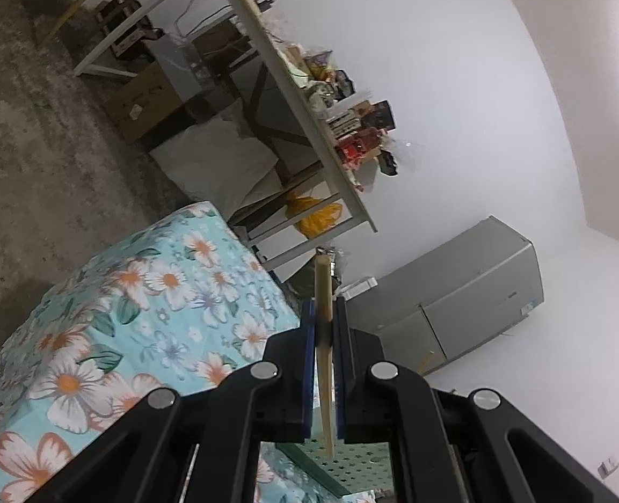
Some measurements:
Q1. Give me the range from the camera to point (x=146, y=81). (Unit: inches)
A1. The camera is 42.0 in from point (x=146, y=81).

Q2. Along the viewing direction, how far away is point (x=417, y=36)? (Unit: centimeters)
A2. Looks like 195.0 cm.

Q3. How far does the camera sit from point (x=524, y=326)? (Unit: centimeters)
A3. That's 214.2 cm.

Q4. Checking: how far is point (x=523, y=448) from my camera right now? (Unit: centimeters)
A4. Its depth is about 5.1 cm.

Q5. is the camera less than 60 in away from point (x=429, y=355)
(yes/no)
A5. no

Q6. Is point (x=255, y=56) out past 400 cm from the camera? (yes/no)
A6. no

